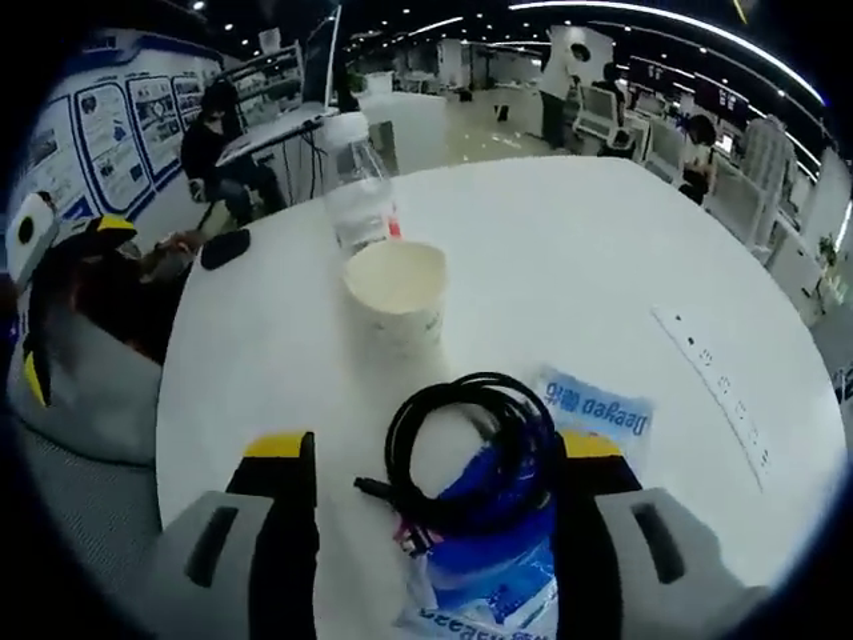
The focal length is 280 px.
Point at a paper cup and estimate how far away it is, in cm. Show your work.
Location: (395, 279)
Endpoints: (353, 298), (443, 298)
Size in pixels = 443 - 353 = 90 px
Real size ≈ 5.5 cm
Distance = focal length · real size / size in pixels = 280 · 5.5 / 90 = 17.1 cm
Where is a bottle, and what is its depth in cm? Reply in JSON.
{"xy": [360, 207], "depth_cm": 19.3}
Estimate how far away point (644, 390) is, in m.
0.197
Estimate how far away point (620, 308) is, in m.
0.259
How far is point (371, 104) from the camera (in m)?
1.474
